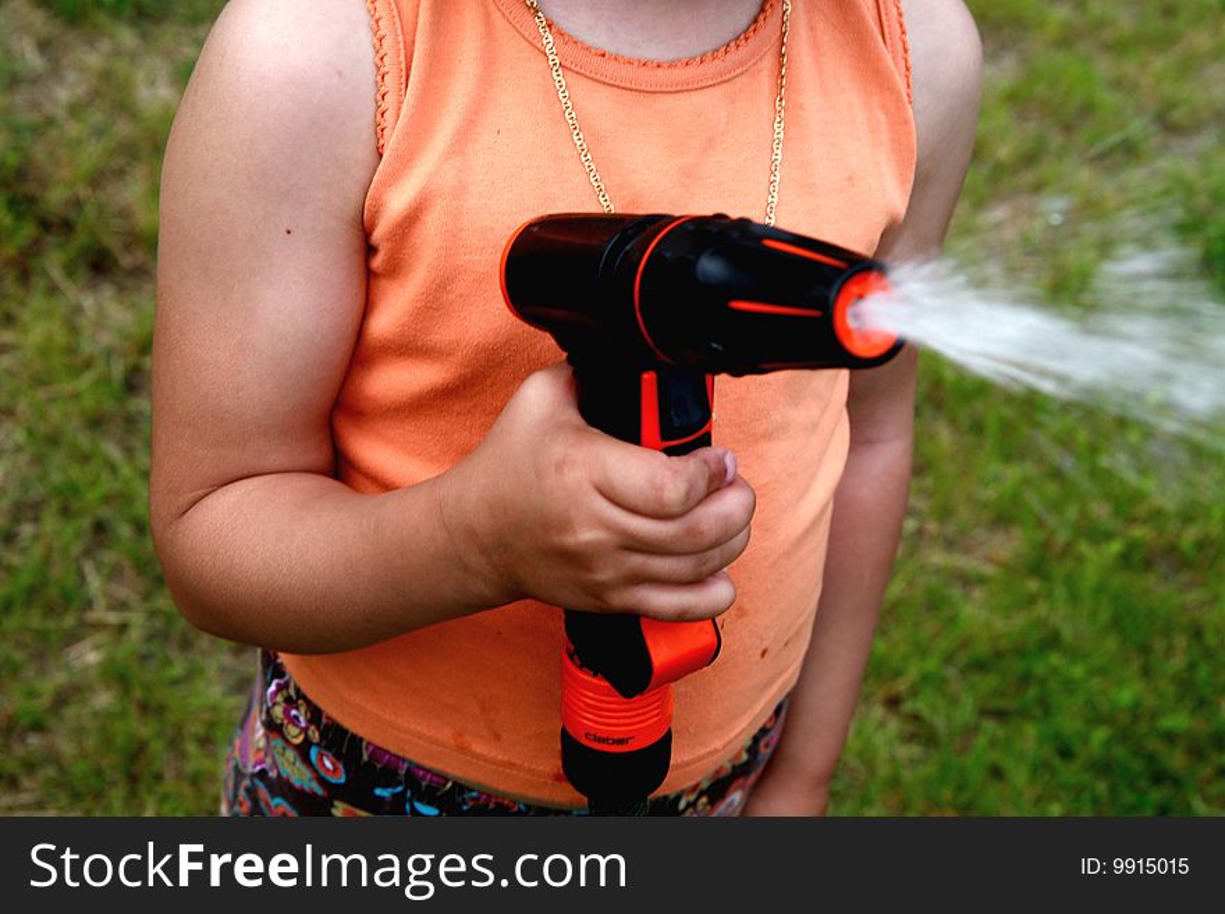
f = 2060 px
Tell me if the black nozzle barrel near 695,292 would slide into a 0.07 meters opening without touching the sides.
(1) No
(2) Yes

2

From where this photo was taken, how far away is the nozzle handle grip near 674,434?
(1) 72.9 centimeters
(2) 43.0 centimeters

1

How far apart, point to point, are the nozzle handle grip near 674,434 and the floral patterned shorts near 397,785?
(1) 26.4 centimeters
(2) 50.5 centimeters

1

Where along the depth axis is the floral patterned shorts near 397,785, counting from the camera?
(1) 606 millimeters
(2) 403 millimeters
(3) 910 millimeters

3

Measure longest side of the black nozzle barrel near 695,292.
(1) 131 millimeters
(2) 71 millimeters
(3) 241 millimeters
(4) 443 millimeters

1

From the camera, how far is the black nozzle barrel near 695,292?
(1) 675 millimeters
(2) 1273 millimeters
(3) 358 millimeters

1

